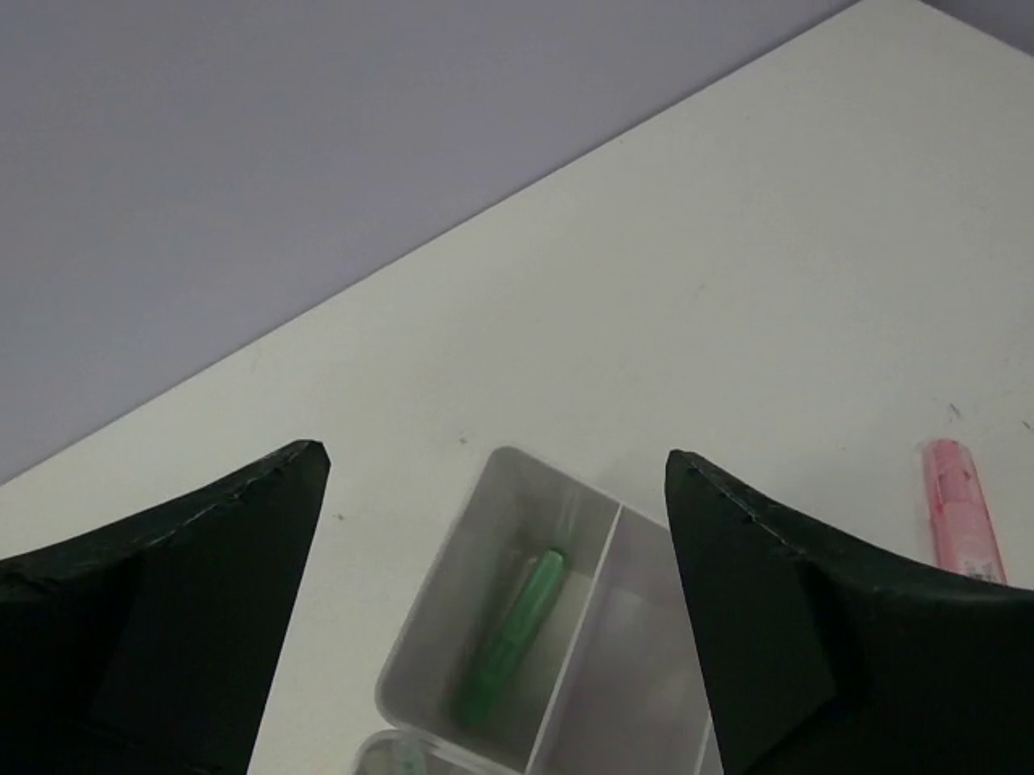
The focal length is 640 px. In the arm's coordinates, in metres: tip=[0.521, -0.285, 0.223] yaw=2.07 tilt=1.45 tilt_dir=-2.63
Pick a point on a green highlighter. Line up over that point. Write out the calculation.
Green highlighter: pixel (496, 661)
Going straight down, the gripper lands at: (542, 636)
Error right in the image ≈ -0.022 m
Error up in the image ≈ -0.013 m
Image right, in the arm's axes = (cos(yaw), sin(yaw)) = (cos(2.07), sin(2.07)) = (-0.479, 0.878)
Image up, in the arm's axes = (-sin(yaw), cos(yaw)) = (-0.878, -0.479)
Move = error right × image right + error up × image up = -0.022 × (-0.479, 0.878) + (-0.013) × (-0.878, -0.479) = (0.022, -0.013) m
Goal = tip + move = (0.521, -0.285) + (0.022, -0.013) = (0.543, -0.298) m
Distance to move = √(0.022² + (-0.013)²) = 0.026 m
Lined up before the move (within 0.02 m)? 0.026 ≥ 0.02, so no
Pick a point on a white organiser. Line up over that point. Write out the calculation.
White organiser: pixel (605, 698)
Going straight down, the gripper lands at: (542, 636)
Error right in the image ≈ 0.029 m
Error up in the image ≈ -0.028 m
Image right, in the arm's axes = (cos(yaw), sin(yaw)) = (cos(2.07), sin(2.07)) = (-0.479, 0.878)
Image up, in the arm's axes = (-sin(yaw), cos(yaw)) = (-0.878, -0.479)
Move = error right × image right + error up × image up = 0.029 × (-0.479, 0.878) + (-0.028) × (-0.878, -0.479) = (0.011, 0.039) m
Goal = tip + move = (0.521, -0.285) + (0.011, 0.039) = (0.532, -0.246) m
Distance to move = √(0.011² + 0.039²) = 0.041 m
Lined up before the move (within 0.02 m)? 0.041 ≥ 0.02, so no
